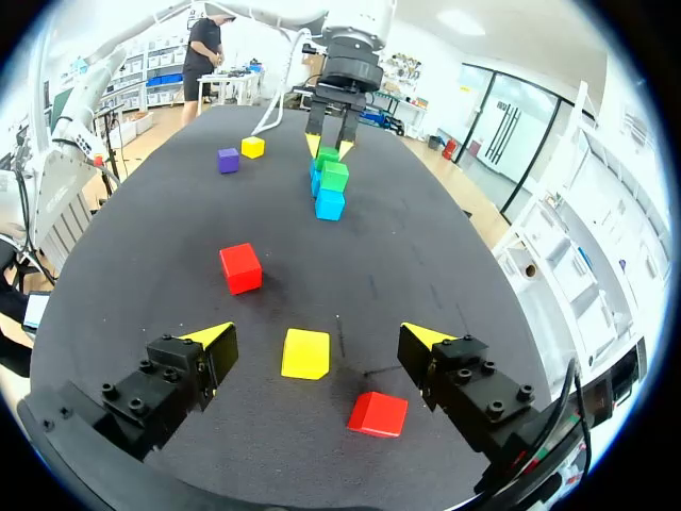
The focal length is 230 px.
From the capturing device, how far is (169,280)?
176mm

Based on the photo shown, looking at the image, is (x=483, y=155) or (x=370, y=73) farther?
(x=483, y=155)

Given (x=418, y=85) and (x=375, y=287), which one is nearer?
(x=375, y=287)

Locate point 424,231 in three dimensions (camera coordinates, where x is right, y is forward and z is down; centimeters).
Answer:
(15.5, 33.3, -2.6)

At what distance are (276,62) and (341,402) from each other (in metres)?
4.624

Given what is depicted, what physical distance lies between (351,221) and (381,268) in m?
0.081

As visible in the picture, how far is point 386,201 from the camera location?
366 mm

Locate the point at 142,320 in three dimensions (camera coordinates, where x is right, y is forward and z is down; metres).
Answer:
(-0.162, 0.140, 0.064)

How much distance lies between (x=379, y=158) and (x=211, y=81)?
2197 millimetres

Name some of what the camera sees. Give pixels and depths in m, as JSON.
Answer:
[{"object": "yellow cube", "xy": [305, 355], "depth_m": 0.139}]

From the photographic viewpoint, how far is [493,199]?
2909mm

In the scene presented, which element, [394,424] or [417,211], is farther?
[417,211]

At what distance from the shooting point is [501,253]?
117.1cm

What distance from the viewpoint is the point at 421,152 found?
3547 mm

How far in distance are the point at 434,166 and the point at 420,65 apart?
7.553 feet

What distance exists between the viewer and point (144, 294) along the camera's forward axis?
15.7 cm

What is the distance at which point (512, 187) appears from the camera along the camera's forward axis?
8.207 feet

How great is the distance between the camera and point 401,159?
0.561m
